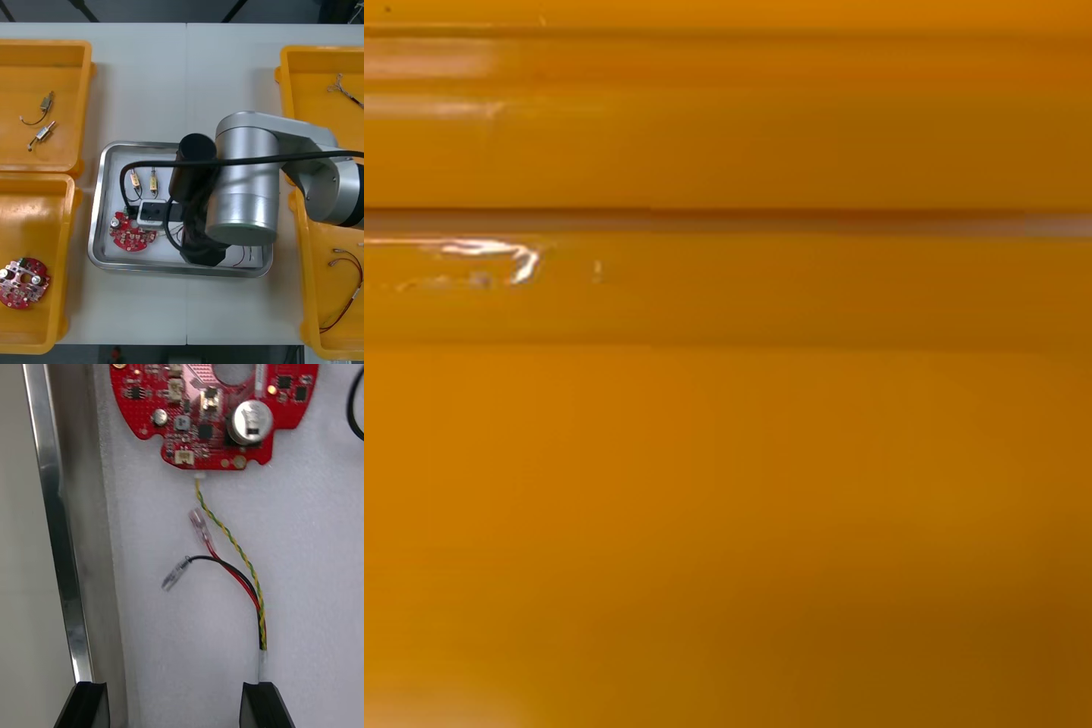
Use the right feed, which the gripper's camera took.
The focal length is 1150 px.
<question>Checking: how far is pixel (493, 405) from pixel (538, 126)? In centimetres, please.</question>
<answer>Somewhere around 8.6 centimetres.</answer>
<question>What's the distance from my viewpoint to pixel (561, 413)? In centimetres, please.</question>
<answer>The camera is 22.2 centimetres from pixel (561, 413).</answer>
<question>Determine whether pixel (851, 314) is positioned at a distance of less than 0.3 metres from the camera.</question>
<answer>Yes</answer>
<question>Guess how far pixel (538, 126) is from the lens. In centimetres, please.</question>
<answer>The camera is 14.5 centimetres from pixel (538, 126).</answer>
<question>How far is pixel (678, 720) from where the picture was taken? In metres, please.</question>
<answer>Maybe 0.243 metres.</answer>
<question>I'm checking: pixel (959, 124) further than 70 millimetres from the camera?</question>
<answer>Yes</answer>
